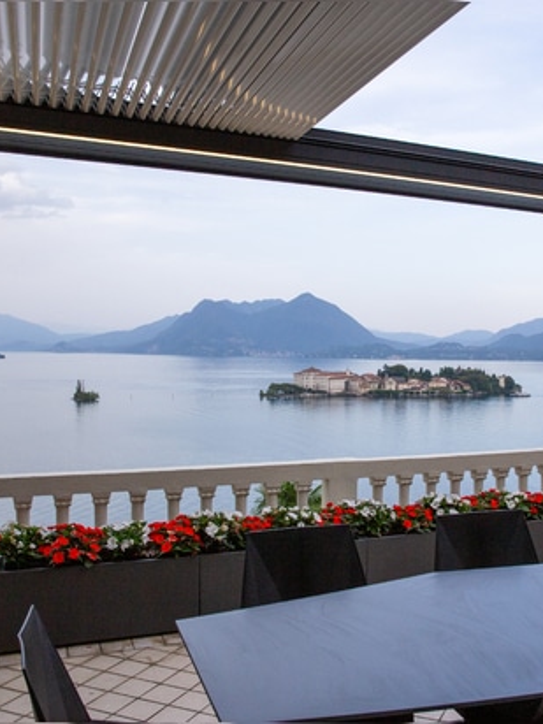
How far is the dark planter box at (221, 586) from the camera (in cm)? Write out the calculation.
Endpoints: (222, 552), (222, 611)
Physical size ≈ 32.3 cm
Size in pixels = 611 - 552 = 59 px
Focal length ≈ 730 px
Distance from the camera = focal length × physical size / size in pixels = 730 × 32.3 / 59 = 399.6 cm
